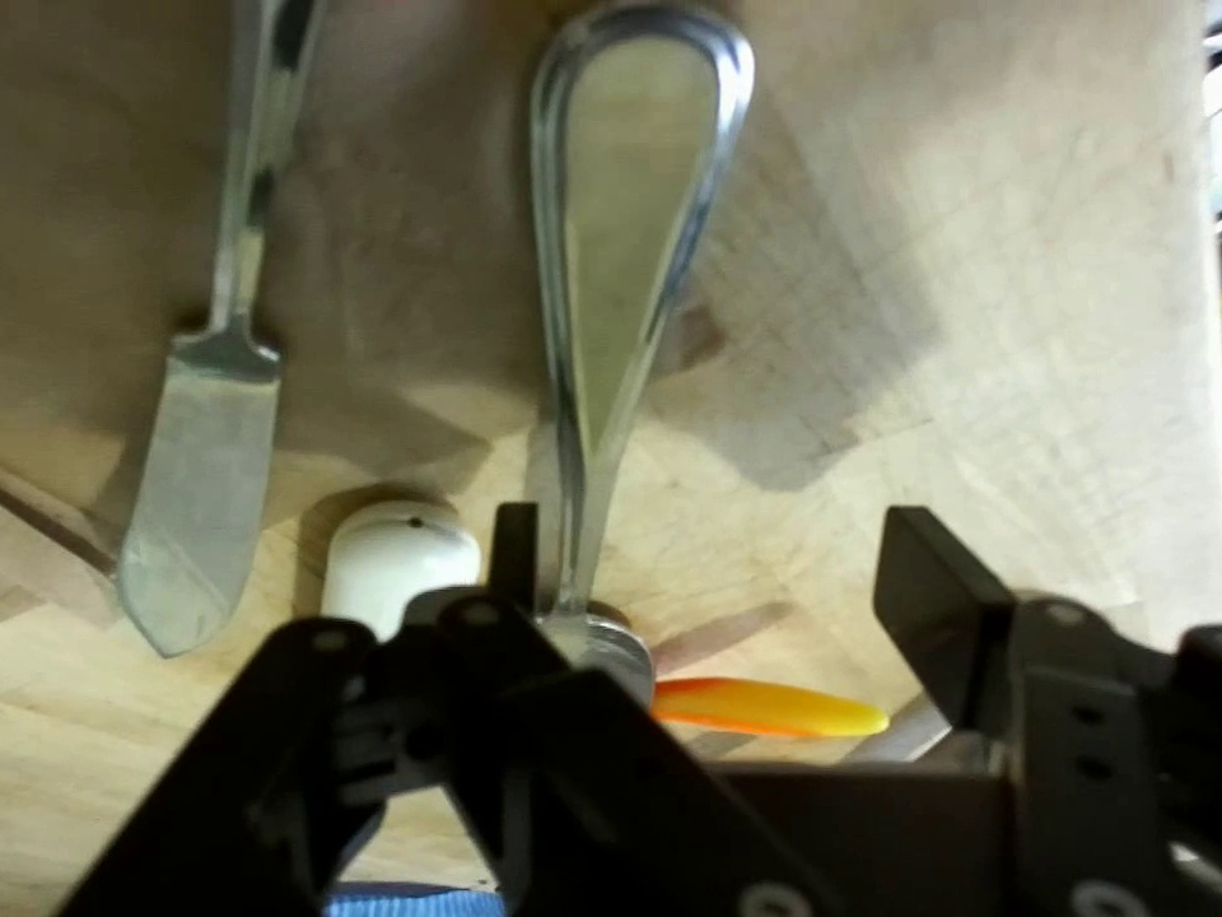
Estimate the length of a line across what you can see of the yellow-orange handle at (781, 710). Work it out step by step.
Physical span ≈ 5.9 cm
Edges: (654, 695), (887, 724)
Apparent span = √((887 − 654)² + (724 − 695)²) = 235 px
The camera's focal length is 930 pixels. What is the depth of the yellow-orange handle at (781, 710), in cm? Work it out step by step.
Distance = focal length × physical span / apparent span = 930 × 5.9 / 235 = 23.3 cm
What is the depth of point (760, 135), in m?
0.116
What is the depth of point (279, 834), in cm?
8.7
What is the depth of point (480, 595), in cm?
12.7
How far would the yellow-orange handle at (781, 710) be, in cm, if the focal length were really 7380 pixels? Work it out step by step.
Distance = focal length × physical span / apparent span = 7380 × 5.9 / 235 = 185.3 cm
